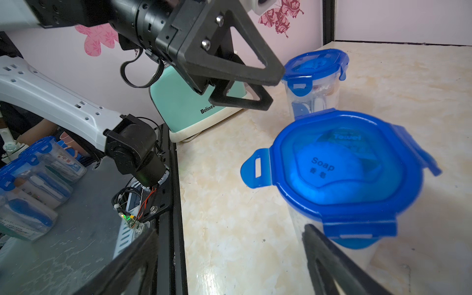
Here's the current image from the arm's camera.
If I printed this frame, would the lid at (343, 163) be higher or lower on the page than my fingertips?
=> Higher.
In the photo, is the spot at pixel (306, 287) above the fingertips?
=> No.
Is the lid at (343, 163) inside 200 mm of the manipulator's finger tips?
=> Yes.
